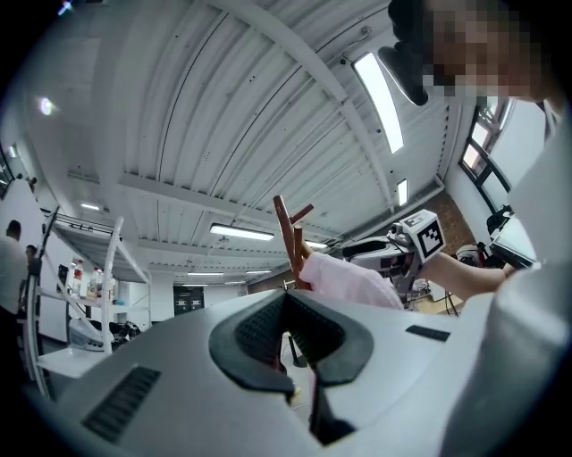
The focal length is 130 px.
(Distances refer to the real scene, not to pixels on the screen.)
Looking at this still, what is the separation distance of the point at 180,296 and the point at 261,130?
5.266m

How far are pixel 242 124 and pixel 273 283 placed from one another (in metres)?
4.315

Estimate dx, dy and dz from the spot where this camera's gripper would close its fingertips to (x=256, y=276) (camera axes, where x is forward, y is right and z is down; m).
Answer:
(4.303, -1.002, 1.620)

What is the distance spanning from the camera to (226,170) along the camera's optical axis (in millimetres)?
1528

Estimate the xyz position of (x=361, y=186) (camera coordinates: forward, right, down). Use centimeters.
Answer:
(239.1, 148.2, -81.8)

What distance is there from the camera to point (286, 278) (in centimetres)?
411.4

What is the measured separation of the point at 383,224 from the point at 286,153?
143.71 inches

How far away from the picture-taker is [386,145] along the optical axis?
1.559 meters

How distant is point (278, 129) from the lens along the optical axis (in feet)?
4.049

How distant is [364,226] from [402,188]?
2119 mm

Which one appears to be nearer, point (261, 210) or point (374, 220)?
point (261, 210)

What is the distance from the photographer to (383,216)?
11.568ft

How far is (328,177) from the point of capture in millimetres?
2040

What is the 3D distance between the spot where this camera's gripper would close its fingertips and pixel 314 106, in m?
1.596

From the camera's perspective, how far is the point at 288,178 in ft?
6.282

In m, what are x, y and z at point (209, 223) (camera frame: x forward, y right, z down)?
(2.399, -1.473, -0.077)

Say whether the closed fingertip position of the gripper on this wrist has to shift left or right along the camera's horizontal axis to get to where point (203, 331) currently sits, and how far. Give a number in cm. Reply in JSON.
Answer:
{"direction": "left", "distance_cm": 5.8}

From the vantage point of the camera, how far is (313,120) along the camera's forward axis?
3.909 feet

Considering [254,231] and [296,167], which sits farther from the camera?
[254,231]

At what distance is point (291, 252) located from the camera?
318 millimetres

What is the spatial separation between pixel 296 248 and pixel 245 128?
1.403 metres

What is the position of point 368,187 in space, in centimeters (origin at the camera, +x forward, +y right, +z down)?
(247.2, 170.2, -82.1)

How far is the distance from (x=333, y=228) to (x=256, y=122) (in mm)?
3427

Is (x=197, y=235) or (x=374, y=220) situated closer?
(x=197, y=235)

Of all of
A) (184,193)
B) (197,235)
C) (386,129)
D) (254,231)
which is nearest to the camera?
(386,129)

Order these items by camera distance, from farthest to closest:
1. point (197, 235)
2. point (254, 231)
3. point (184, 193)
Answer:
point (197, 235)
point (254, 231)
point (184, 193)

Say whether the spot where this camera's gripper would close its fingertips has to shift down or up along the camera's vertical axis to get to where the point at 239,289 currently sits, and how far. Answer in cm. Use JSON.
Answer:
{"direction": "down", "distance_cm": 224.6}
